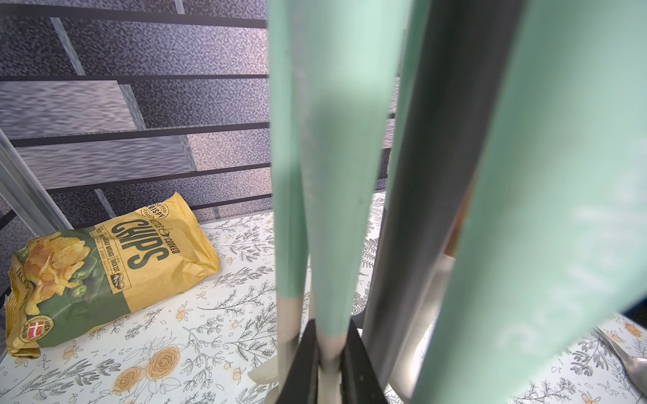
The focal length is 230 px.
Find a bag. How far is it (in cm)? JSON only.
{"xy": [88, 275], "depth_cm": 32.1}
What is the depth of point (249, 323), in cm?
35.9
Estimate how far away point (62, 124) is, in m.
0.40
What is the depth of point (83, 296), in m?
0.31
